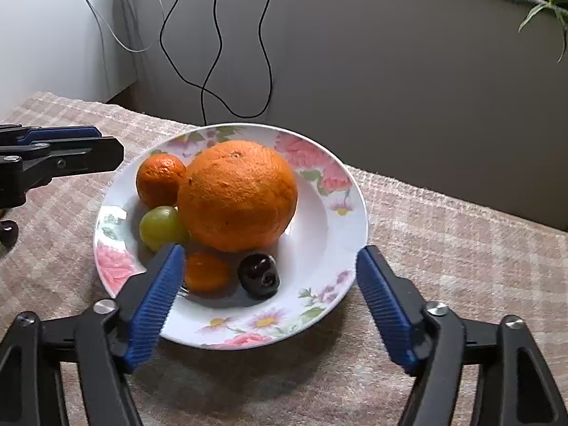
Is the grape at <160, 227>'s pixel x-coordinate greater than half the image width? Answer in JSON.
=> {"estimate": "no"}
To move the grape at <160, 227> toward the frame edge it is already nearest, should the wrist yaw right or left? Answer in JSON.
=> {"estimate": "right"}
